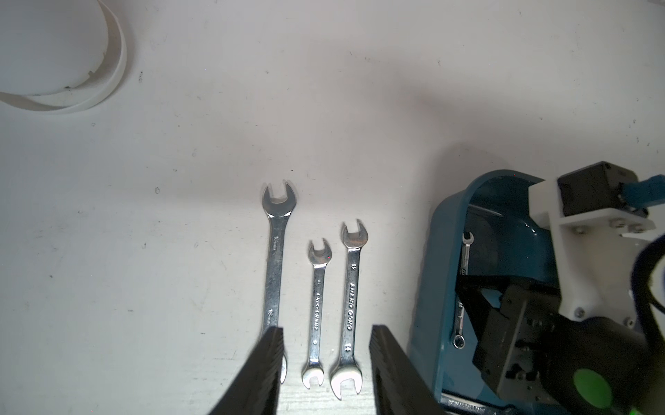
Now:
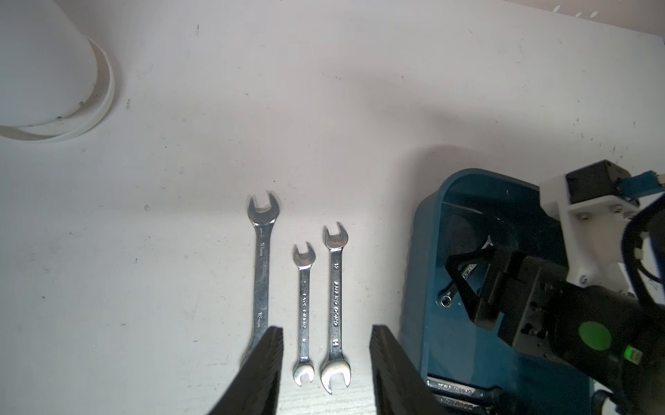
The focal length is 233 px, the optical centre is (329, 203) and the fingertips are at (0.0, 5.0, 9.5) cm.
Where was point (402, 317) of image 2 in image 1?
[413, 327]
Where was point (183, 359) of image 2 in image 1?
[189, 350]
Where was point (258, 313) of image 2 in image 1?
[268, 309]
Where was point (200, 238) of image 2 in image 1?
[211, 226]
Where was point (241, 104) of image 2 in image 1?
[260, 83]
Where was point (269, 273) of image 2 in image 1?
[282, 269]
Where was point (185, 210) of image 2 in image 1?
[197, 195]
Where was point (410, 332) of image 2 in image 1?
[422, 346]
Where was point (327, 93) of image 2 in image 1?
[352, 76]
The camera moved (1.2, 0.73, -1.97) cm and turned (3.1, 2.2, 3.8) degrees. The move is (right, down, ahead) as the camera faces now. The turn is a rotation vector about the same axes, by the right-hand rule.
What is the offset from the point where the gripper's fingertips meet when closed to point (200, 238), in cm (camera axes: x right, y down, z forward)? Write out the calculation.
Match in image 1: (211, 226)
Lens distortion: small, but non-square pixels can throw off triangulation
Estimated depth ≈ 23.5 cm
Right of the camera ≈ -13.1 cm
Down from the camera ≈ 3.3 cm
From the fingertips = (right, down, depth) - fingertips = (-13.1, 3.3, 23.5) - (0.0, 5.0, 9.5) = (-13.1, -1.7, 14.0) cm
Between the fingers? no
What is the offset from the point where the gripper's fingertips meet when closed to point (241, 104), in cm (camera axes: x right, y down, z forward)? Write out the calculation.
Match in image 1: (260, 83)
Lens distortion: small
Without the rotation = (260, 83) rotated by (-3.1, -2.2, -3.8) degrees = (245, 102)
Shift in x = 245 - 241 = 4 px, too small to triangulate
Estimated depth ≈ 27.3 cm
Right of the camera ≈ -10.3 cm
Down from the camera ≈ -10.9 cm
From the fingertips = (right, down, depth) - fingertips = (-10.3, -10.9, 27.3) - (0.0, 5.0, 9.5) = (-10.3, -15.9, 17.8) cm
Between the fingers? no
